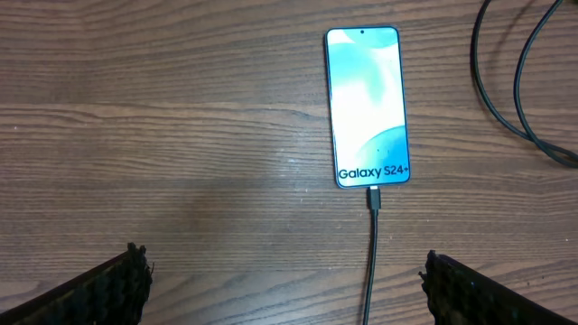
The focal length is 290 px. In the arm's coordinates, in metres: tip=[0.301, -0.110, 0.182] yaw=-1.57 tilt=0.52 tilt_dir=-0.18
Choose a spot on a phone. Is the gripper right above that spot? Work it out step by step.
Phone: at (362, 48)
Where the gripper would land: (267, 208)
Gap right in the image ≈ 0.090 m
Gap up in the image ≈ 0.159 m
Image right, in the arm's axes = (cos(yaw), sin(yaw)) = (cos(-1.57), sin(-1.57)) = (0.001, -1.000)
Image up, in the arm's axes = (-sin(yaw), cos(yaw)) = (1.000, 0.001)
Move = gap right · image right + gap up · image up = 0.090 · (0.001, -1.000) + 0.159 · (1.000, 0.001) = (0.159, -0.090) m
Goal = tip + move = (0.301, -0.110) + (0.159, -0.090) = (0.460, -0.200) m
Length of the move = √(0.159² + (-0.090)²) = 0.183 m
Lined up (within 0.02 m)? 0.183 ≥ 0.02, so no
